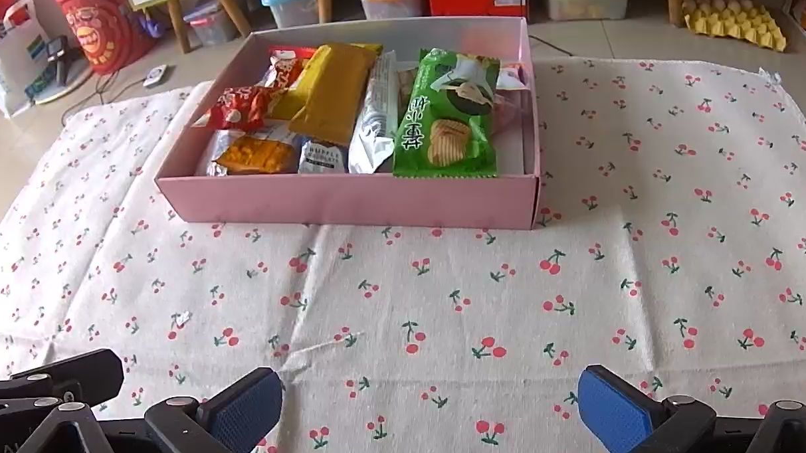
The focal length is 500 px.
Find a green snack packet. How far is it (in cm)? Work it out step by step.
Pixel: (446, 129)
Opposite edges: (406, 111), (491, 114)
Size in pixels = sqrt((491 - 406)^2 + (114 - 111)^2) = 85 px
Physical size: about 4.9 cm
Depth = focal length * physical size / size in pixels = 500 * 4.9 / 85 = 28.8 cm
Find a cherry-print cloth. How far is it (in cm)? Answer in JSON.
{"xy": [700, 252], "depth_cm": 27.7}
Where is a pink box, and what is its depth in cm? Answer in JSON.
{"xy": [368, 200], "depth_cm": 29.7}
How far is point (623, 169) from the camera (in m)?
0.325
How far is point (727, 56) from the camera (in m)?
0.954
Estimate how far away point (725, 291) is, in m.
0.257
